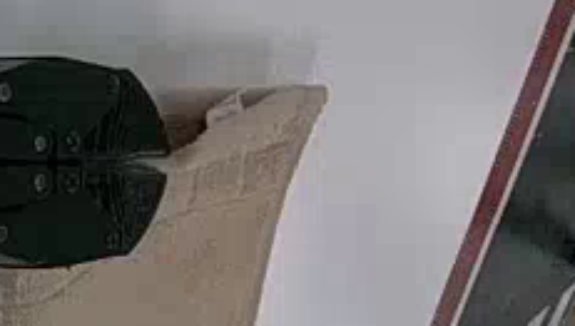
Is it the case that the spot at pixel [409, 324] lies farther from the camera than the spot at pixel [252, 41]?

Yes.

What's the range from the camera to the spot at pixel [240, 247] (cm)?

32.9 centimeters.

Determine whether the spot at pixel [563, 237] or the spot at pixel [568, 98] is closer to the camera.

The spot at pixel [568, 98].

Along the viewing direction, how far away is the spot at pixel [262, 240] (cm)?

33.8 centimeters.

